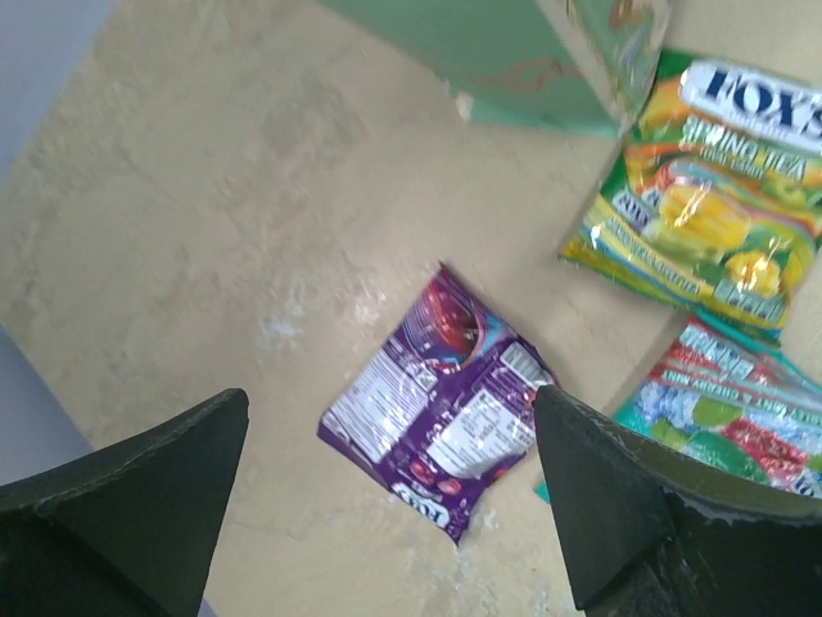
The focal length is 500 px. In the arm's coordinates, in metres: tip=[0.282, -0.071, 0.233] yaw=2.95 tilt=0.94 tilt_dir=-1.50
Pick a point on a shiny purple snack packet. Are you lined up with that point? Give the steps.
Shiny purple snack packet: at (434, 418)
Spot straight below the gripper: (497, 367)
Gap right in the image ≈ -0.042 m
Gap up in the image ≈ -0.035 m
Image right, in the arm's axes = (cos(yaw), sin(yaw)) = (cos(2.95), sin(2.95)) = (-0.982, 0.190)
Image up, in the arm's axes = (-sin(yaw), cos(yaw)) = (-0.190, -0.982)
Move = gap right * image right + gap up * image up = -0.042 * (-0.982, 0.190) + (-0.035) * (-0.190, -0.982) = (0.048, 0.026) m
Goal = tip + move = (0.282, -0.071) + (0.048, 0.026) = (0.330, -0.045) m
Distance to move = sqrt(0.048^2 + 0.026^2) = 0.055 m
Lined up (within 0.02 m)? 0.055 >= 0.02, so no
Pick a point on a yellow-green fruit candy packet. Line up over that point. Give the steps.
Yellow-green fruit candy packet: at (703, 219)
Spot straight below the gripper: (497, 367)
Gap right in the image ≈ 0.124 m
Gap up in the image ≈ 0.089 m
Image right, in the arm's axes = (cos(yaw), sin(yaw)) = (cos(2.95), sin(2.95)) = (-0.982, 0.190)
Image up, in the arm's axes = (-sin(yaw), cos(yaw)) = (-0.190, -0.982)
Move = gap right * image right + gap up * image up = 0.124 * (-0.982, 0.190) + 0.089 * (-0.190, -0.982) = (-0.139, -0.064) m
Goal = tip + move = (0.282, -0.071) + (-0.139, -0.064) = (0.143, -0.135) m
Distance to move = sqrt((-0.139)^2 + (-0.064)^2) = 0.153 m
Lined up already (within 0.02 m)? 0.153 >= 0.02, so no
